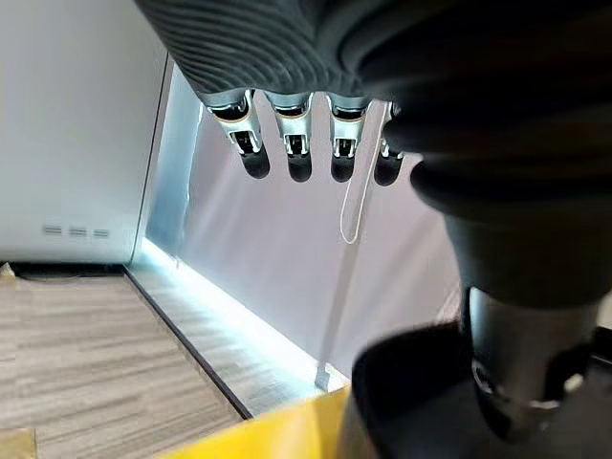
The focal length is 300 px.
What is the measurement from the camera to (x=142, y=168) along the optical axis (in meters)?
1.306

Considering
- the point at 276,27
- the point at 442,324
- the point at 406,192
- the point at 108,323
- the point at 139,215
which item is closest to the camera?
the point at 276,27

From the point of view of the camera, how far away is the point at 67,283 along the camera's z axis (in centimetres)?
119.7

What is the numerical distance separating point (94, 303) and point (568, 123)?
1.395 m

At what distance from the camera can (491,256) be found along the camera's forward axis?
0.210 feet

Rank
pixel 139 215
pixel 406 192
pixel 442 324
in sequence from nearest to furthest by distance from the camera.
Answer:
pixel 442 324
pixel 406 192
pixel 139 215

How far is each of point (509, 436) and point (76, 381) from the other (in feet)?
3.487

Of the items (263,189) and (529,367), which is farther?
(263,189)

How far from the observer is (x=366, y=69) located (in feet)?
0.199

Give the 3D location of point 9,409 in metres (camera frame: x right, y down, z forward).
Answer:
(-0.716, 0.385, 0.697)

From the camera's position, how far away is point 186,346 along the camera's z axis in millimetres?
1033

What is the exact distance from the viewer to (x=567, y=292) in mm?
62

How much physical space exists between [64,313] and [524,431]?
133.7cm

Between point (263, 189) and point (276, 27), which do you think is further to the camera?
point (263, 189)

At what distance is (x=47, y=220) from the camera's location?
3.923 feet

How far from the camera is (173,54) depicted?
78 mm

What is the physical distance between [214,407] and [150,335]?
1.255 ft

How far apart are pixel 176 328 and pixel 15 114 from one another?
36.78 inches

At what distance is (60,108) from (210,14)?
4.725ft

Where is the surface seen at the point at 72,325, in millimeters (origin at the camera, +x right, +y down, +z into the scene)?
(-797, 261, 999)

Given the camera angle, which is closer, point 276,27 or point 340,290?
point 276,27

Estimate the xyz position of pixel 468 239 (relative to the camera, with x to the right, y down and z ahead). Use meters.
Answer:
(0.034, -0.002, 0.067)

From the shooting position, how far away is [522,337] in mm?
68
